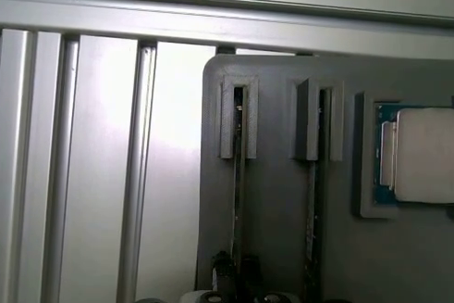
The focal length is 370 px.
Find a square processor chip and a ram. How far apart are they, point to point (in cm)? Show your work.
Square processor chip: pixel (432, 155), depth: about 15.9 cm
Ram: pixel (238, 191), depth: about 16.5 cm
Gap across the image: about 8.7 cm
Depth gap = 16.5 - 15.9 = 0.6 cm
Straight-line distance = sqrt(gap across the image^2 + depth gap^2) = sqrt(8.7^2 + 0.6^2) = 8.7 cm
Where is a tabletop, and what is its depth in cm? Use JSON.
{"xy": [28, 210], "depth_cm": 18.6}
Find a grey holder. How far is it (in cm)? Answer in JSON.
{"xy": [278, 246], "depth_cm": 17.4}
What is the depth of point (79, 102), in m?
0.184
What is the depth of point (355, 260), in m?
0.173
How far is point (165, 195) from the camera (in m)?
0.184
